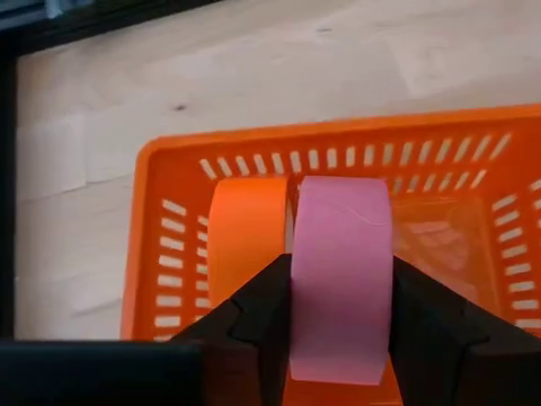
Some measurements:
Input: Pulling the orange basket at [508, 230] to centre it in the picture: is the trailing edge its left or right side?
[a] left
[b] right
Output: b
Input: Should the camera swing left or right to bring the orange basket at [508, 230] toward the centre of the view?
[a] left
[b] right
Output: b
